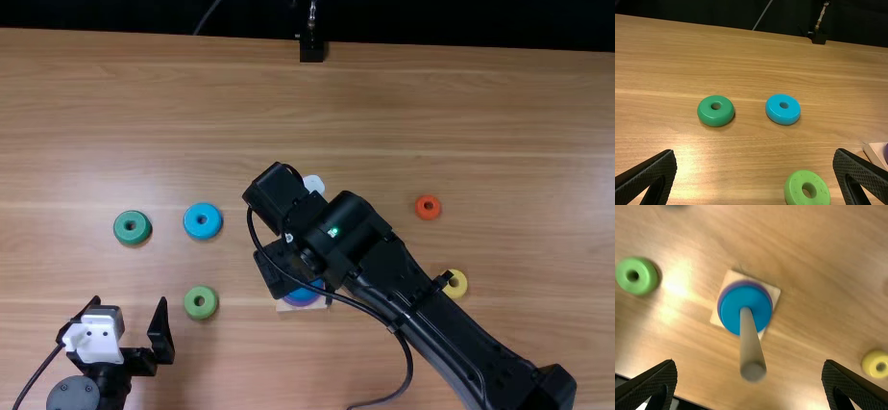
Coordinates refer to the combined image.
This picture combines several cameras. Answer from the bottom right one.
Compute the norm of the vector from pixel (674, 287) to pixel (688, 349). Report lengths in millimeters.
106
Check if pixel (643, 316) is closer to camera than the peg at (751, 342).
Nope.
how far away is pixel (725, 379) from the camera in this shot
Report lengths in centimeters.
29.4
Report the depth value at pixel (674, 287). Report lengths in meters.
0.254
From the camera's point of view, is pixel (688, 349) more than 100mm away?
Yep.
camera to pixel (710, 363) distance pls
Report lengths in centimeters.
28.6
